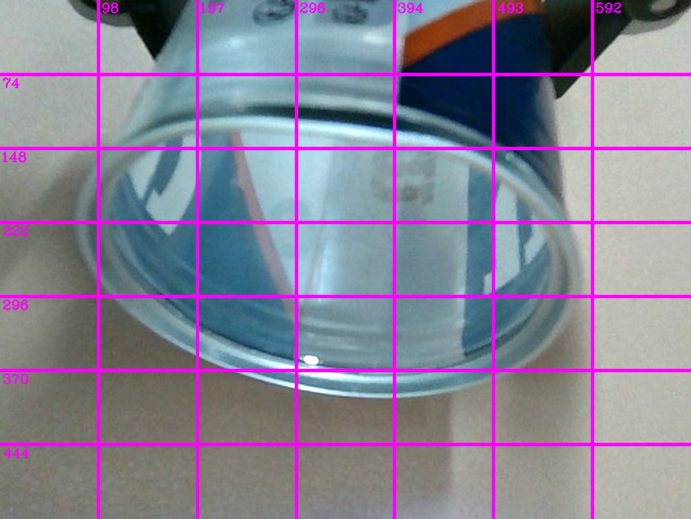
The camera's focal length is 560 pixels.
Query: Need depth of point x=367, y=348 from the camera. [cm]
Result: 11.9cm.
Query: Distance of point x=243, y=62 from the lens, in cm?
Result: 8.7cm.
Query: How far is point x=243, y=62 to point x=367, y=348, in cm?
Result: 6.3cm.
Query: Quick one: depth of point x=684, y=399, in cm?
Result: 13.1cm.
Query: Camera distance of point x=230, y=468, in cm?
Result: 10.4cm.
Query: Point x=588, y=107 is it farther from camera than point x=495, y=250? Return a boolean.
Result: True
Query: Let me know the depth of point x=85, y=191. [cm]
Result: 12.9cm.
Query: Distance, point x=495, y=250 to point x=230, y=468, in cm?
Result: 7.2cm.
